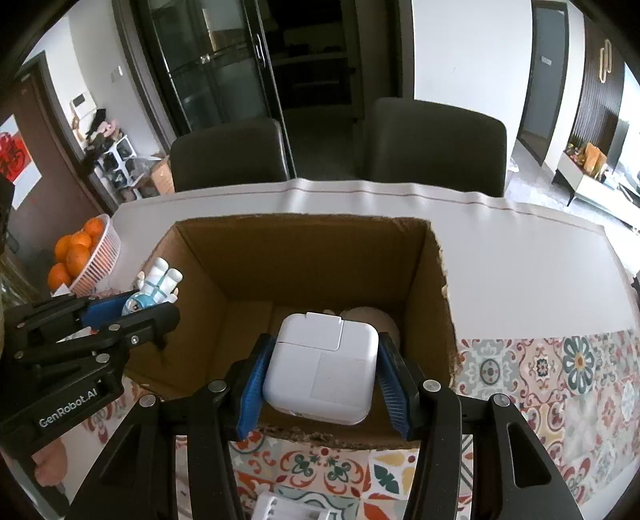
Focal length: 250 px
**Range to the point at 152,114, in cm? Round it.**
Around 105 centimetres.

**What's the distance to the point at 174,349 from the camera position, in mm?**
The camera is 210 millimetres from the point at 174,349.

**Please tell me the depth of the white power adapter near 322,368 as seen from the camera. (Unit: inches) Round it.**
I'd estimate 4 inches.

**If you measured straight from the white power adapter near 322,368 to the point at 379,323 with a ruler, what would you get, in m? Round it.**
Roughly 0.16 metres.

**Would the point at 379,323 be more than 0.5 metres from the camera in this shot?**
no

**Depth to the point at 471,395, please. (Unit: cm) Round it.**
22 centimetres.

